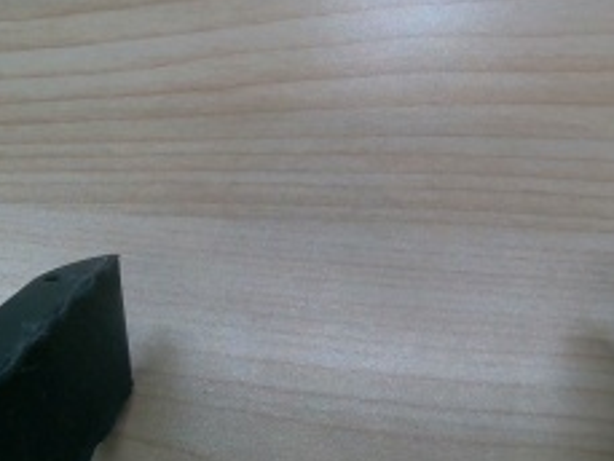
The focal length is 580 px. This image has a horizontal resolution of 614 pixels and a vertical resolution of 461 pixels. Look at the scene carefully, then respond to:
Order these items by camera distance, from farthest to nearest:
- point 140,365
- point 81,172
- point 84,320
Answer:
point 81,172, point 140,365, point 84,320

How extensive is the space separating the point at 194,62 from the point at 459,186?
0.223 feet

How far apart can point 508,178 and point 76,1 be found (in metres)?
0.115

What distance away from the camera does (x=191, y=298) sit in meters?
0.110

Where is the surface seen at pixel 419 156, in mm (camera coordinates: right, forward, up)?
(24, 123, 16)

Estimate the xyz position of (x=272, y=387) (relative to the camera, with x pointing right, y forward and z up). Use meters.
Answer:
(-0.006, 0.100, -0.027)

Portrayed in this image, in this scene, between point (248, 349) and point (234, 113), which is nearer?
point (248, 349)

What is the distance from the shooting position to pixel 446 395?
0.098 meters

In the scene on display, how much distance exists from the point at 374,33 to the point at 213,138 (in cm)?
4.8

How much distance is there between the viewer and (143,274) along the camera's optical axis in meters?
0.112

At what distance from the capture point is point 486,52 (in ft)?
0.449

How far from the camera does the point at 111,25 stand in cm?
14.6

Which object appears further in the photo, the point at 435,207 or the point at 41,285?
the point at 435,207

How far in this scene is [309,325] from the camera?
0.106 meters

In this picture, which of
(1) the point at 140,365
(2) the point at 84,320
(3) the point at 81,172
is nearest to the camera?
(2) the point at 84,320

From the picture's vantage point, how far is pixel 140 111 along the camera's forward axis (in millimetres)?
132

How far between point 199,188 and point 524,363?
0.234 feet

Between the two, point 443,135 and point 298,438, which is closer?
point 298,438

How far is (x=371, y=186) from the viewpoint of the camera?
0.120 metres

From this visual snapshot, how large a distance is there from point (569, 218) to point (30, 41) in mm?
130

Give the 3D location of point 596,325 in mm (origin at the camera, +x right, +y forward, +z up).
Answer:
(53, 103, -17)

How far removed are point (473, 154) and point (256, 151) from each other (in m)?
0.046

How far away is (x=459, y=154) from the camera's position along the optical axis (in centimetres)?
12.3
